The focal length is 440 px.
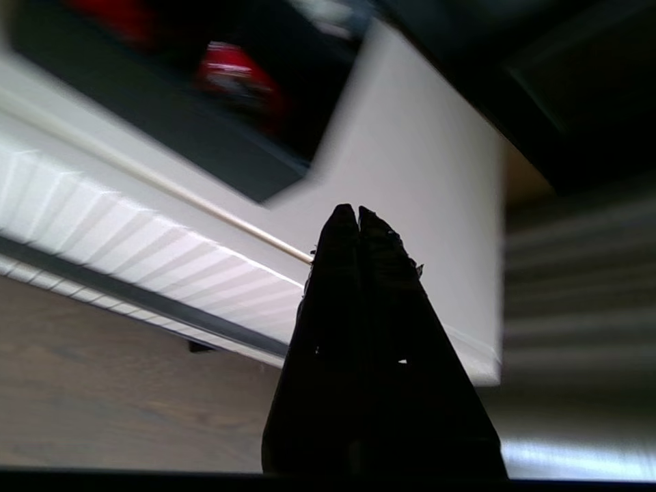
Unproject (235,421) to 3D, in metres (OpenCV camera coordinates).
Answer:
(-0.150, 0.282, 0.702)

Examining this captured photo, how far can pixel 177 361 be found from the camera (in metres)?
0.662

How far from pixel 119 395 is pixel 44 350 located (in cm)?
11.6

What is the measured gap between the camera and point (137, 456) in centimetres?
59.8

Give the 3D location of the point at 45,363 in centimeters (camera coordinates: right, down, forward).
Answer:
(-36.5, 15.1, 55.2)

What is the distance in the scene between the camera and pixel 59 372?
0.560 metres

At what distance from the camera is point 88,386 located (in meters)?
0.578

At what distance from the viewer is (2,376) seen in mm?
520

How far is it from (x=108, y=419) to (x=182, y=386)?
0.363 ft

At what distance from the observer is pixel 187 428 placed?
0.651m

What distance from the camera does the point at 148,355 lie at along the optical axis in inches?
25.06

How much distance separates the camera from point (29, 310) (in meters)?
0.554

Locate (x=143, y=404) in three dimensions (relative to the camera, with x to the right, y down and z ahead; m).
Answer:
(-0.265, 0.227, 0.618)

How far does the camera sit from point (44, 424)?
53.7 cm

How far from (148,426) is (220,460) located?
0.132 m

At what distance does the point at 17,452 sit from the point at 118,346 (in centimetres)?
16.5
